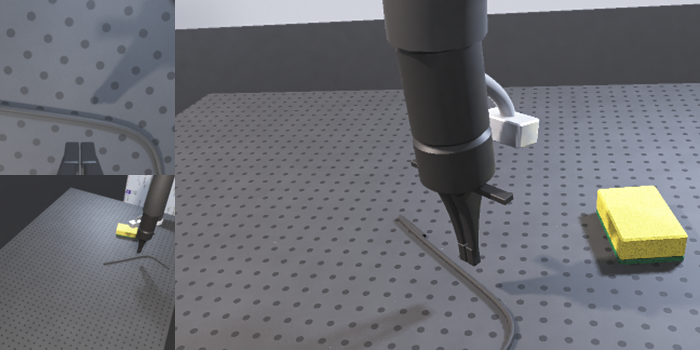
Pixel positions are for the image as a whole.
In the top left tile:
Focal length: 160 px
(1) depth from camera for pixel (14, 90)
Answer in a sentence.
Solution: The range from the camera to pixel (14, 90) is 14 centimetres.
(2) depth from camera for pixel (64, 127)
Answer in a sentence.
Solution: The range from the camera to pixel (64, 127) is 15 centimetres.
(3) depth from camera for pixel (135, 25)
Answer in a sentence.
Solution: The range from the camera to pixel (135, 25) is 14 centimetres.
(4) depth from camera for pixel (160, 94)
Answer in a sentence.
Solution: The range from the camera to pixel (160, 94) is 15 centimetres.
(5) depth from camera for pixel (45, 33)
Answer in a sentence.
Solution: The range from the camera to pixel (45, 33) is 13 centimetres.
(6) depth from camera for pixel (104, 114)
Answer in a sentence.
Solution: The range from the camera to pixel (104, 114) is 15 centimetres.
